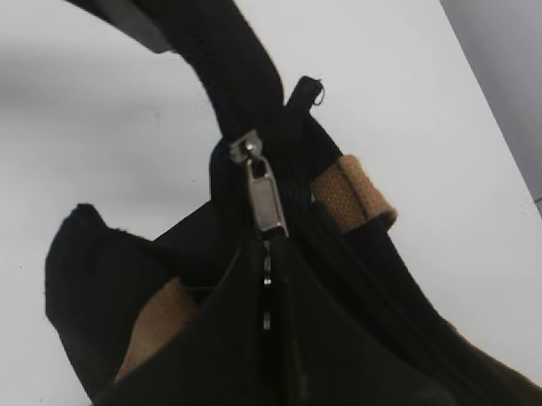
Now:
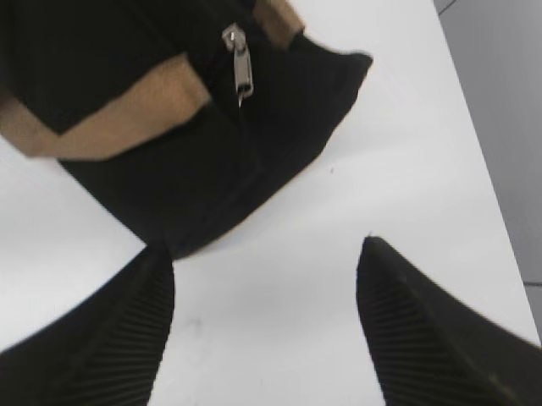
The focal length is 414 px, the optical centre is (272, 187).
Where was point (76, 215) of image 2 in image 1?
out of view
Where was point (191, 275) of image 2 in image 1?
out of view
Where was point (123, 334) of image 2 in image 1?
on the gripper
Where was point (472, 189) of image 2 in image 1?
out of view
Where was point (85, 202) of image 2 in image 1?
out of view
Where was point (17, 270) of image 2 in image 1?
out of view
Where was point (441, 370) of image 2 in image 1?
on the gripper
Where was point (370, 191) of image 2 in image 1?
out of view
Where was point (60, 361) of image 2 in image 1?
on the gripper
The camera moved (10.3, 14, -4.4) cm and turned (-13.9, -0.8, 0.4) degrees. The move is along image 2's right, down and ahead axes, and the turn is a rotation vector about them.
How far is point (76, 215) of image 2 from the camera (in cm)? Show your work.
Same point in image 1: out of view, so can't triangulate
Estimated depth ≈ 32.6 cm
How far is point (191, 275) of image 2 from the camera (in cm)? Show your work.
Same point in image 1: out of view, so can't triangulate
Estimated depth ≈ 33.6 cm
